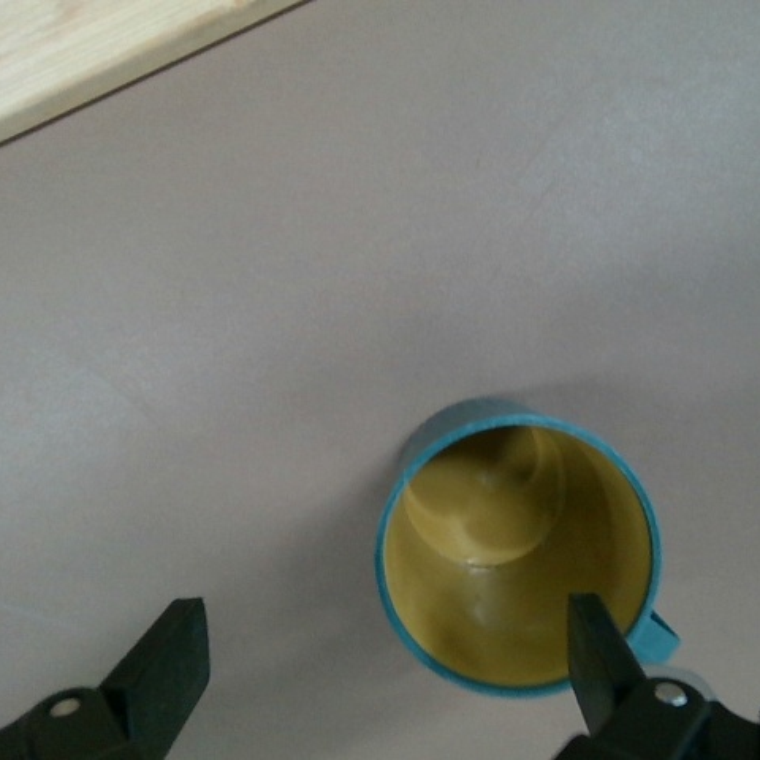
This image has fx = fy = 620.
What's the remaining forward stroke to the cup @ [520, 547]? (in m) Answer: 0.096m
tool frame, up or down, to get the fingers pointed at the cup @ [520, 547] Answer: down
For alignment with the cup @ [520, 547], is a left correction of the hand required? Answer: no
